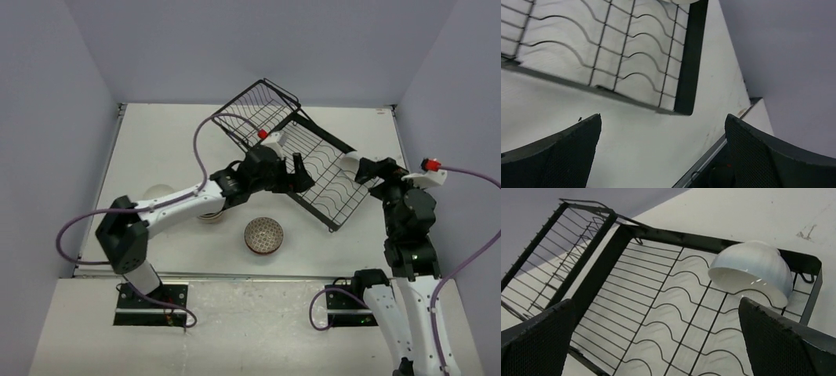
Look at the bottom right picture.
Query: Tell me if the plain white bowl at (752, 272) is wider than 20 cm. Return a boolean.
Result: false
Query: How far away from the viewer does the plain white bowl at (752, 272) sit in centimeters?
Result: 33.8 cm
